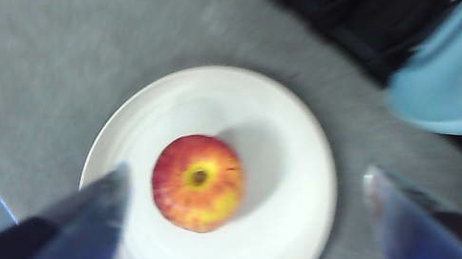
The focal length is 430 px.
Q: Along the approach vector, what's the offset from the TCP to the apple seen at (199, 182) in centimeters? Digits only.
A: 13.8
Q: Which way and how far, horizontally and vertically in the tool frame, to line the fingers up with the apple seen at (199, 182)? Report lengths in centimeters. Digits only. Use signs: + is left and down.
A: [+3.5, +9.1]
